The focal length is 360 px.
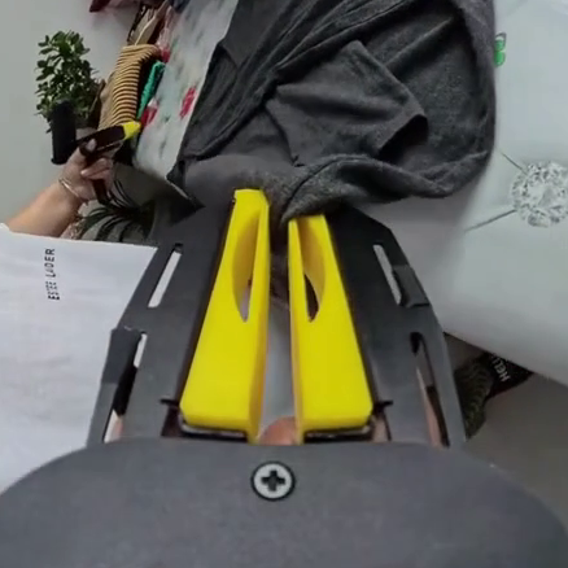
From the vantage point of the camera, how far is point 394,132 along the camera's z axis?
240 millimetres

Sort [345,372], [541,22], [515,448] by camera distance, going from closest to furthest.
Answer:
[345,372], [541,22], [515,448]

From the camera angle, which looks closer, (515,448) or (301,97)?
(301,97)

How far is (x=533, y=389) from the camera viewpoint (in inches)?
34.75

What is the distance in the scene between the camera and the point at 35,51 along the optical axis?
134.2 centimetres

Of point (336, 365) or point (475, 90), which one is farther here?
point (475, 90)

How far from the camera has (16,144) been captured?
145.0cm

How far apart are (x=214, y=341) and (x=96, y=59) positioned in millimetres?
2138

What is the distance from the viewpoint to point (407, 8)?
0.236m

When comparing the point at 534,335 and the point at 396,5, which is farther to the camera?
the point at 396,5

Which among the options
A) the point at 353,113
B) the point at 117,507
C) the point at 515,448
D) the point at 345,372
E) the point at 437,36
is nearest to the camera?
the point at 117,507

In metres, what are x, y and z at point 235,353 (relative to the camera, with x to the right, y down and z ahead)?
(-0.010, 0.014, 0.074)

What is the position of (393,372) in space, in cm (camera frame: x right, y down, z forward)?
(2.2, 1.8, 7.1)

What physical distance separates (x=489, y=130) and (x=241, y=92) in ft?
1.224

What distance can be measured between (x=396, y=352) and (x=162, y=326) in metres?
0.050

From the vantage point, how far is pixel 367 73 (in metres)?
0.269

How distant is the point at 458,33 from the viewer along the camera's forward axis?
8.04 inches

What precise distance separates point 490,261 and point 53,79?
5.739 feet

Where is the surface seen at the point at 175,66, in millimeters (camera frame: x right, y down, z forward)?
(-317, -619, 899)

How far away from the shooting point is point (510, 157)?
7.35 inches

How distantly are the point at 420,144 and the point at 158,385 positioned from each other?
0.238 m

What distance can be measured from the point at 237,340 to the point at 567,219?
18.7cm

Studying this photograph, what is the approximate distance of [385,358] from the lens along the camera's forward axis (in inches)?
2.90
